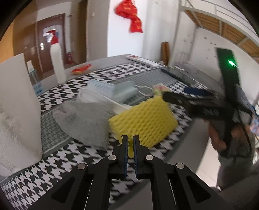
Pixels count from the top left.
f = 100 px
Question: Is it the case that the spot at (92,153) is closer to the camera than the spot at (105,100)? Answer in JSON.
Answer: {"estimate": true}

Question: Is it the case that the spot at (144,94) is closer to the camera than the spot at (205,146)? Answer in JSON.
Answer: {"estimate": false}

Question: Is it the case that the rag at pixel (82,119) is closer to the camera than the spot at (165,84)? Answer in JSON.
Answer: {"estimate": true}

